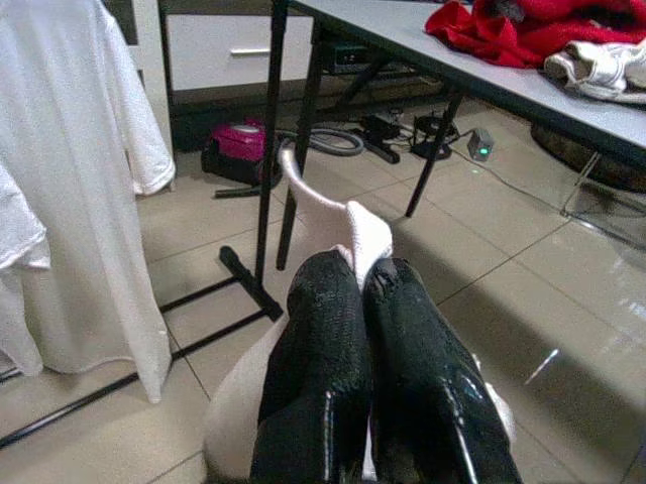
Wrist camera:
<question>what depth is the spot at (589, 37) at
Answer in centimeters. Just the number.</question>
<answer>58.0</answer>
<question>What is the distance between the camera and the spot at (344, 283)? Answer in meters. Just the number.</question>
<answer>0.076</answer>
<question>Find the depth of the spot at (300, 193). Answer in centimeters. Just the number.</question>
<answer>11.8</answer>
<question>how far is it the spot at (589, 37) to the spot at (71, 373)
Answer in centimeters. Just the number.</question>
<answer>109.2</answer>
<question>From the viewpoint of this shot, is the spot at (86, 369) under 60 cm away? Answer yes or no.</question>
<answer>no</answer>
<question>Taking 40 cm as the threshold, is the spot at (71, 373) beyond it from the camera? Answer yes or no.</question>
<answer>yes</answer>
